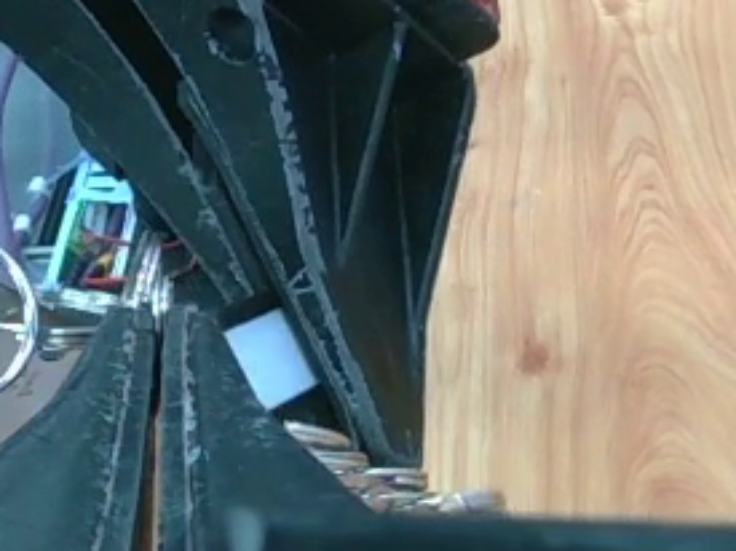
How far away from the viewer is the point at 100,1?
18.4 cm

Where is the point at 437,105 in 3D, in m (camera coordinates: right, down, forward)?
(0.013, -0.033, 0.227)

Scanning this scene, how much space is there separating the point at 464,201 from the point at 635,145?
0.086 m

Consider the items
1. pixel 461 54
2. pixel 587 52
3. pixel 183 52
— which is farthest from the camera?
pixel 587 52

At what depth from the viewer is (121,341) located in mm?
126

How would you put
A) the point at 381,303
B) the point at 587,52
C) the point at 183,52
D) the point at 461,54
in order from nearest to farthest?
1. the point at 183,52
2. the point at 381,303
3. the point at 461,54
4. the point at 587,52

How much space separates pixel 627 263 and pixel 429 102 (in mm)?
334

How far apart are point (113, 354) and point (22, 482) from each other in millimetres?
35

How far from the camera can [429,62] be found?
222mm

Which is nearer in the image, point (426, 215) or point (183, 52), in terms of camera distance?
point (183, 52)

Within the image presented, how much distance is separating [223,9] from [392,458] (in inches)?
3.12

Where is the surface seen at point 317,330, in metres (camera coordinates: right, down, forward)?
(-0.009, 0.009, 0.193)

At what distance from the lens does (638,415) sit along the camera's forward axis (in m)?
0.497

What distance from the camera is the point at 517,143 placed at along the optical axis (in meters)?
0.598

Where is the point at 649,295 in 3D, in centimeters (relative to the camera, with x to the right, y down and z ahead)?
(11.9, 0.8, 53.1)

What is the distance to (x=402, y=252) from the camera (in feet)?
0.717

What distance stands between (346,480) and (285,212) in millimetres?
46

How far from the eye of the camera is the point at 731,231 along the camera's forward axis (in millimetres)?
544

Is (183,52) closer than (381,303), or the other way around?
(183,52)

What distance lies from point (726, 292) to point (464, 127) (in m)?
0.328

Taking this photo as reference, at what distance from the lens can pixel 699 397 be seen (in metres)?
0.499

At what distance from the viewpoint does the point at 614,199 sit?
1.860 feet
